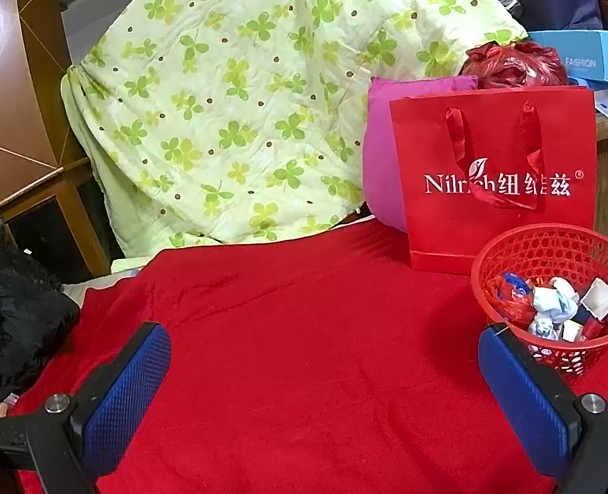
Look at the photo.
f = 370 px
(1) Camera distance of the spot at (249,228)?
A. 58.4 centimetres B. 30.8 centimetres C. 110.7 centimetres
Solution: C
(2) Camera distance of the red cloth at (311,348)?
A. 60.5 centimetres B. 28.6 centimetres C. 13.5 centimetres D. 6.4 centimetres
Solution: A
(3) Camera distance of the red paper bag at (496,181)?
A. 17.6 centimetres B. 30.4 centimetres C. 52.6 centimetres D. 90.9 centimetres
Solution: C
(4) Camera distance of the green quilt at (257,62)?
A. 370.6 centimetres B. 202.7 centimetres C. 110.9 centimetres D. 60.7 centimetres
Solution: C
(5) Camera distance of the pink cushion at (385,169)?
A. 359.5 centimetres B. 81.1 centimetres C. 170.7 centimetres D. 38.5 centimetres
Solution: B
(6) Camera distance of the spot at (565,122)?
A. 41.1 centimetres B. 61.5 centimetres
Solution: A
